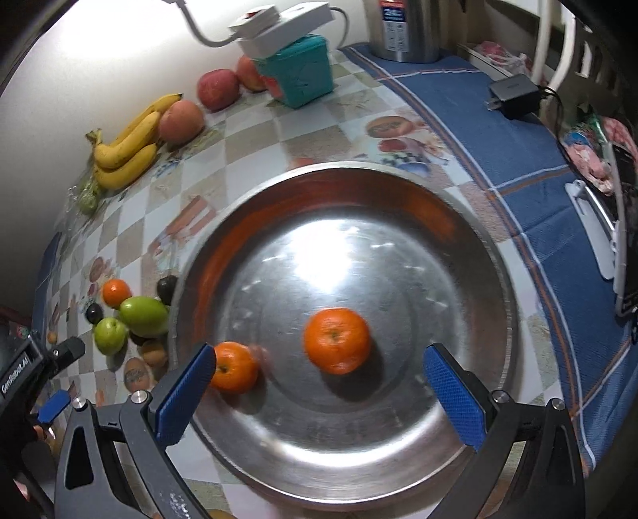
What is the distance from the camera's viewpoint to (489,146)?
0.18 m

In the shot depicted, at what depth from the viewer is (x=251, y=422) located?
151mm

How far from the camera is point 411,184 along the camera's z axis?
0.498 feet

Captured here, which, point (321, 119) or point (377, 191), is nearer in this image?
point (377, 191)

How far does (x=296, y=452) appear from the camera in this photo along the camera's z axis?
0.450 ft

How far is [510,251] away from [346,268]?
13.5 centimetres

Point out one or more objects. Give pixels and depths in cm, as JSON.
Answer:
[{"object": "bowl", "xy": [458, 223], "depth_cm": 13.9}]

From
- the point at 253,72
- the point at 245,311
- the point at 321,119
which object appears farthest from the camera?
the point at 253,72

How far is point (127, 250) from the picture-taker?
25.0 centimetres

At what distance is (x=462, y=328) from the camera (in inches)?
5.52

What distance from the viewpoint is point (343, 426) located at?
0.14 m

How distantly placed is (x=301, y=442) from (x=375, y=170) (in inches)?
7.86

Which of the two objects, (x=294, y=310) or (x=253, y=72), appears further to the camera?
(x=253, y=72)

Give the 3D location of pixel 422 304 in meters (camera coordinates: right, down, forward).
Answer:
(0.071, 0.020, 0.155)

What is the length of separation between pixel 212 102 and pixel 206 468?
464mm

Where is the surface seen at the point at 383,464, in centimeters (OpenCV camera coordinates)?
(4.2, 12.1, 11.8)

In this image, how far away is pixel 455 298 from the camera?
0.485 ft

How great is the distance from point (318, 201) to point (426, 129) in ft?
0.48
